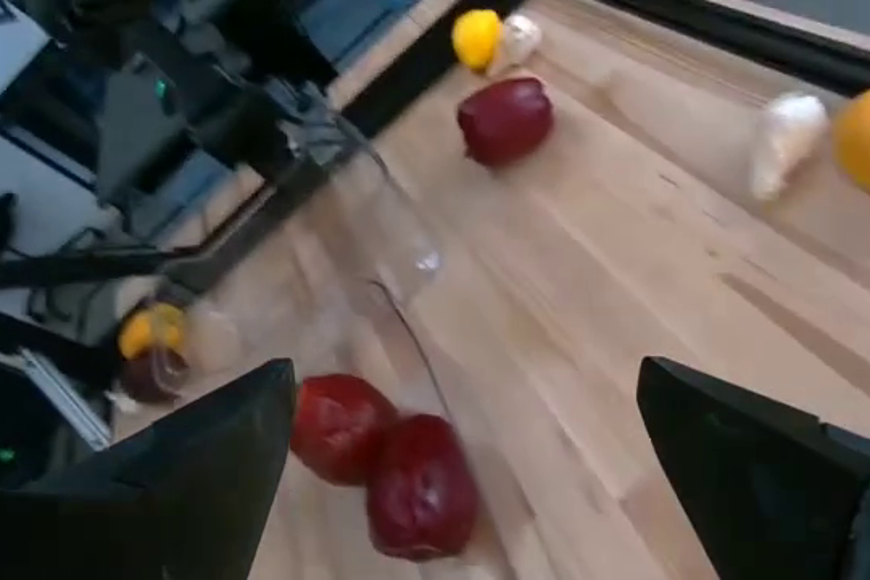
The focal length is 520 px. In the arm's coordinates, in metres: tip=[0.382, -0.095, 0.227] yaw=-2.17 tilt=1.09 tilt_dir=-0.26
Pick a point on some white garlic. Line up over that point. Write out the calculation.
White garlic: pixel (793, 123)
Spot straight below the gripper: (690, 551)
Gap right in the image ≈ 0.126 m
Gap up in the image ≈ 0.216 m
Image right, in the arm's axes = (cos(yaw), sin(yaw)) = (cos(-2.17), sin(-2.17)) = (-0.564, -0.826)
Image up, in the arm's axes = (-sin(yaw), cos(yaw)) = (0.826, -0.564)
Move = gap right × image right + gap up × image up = 0.126 × (-0.564, -0.826) + 0.216 × (0.826, -0.564) = (0.107, -0.226) m
New position = tip + move = (0.382, -0.095) + (0.107, -0.226) = (0.489, -0.321) m
Length of the move = √(0.107² + (-0.226)²) = 0.250 m
Lined up already (within 0.02 m)? 0.250 ≥ 0.02, so no
